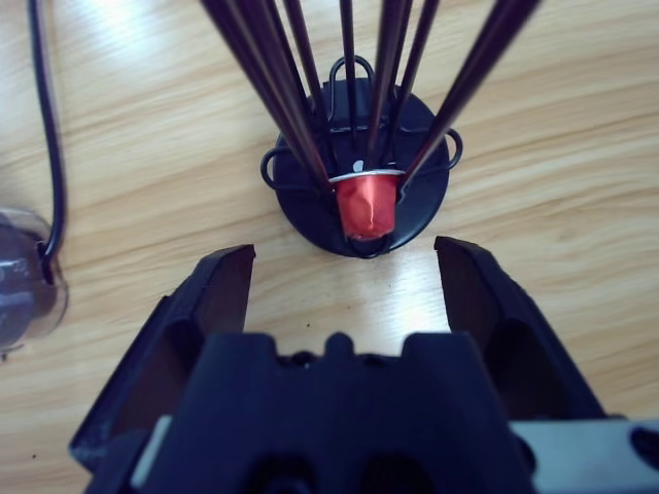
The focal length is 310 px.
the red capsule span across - 2.8 cm
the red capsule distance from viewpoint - 13.4 cm
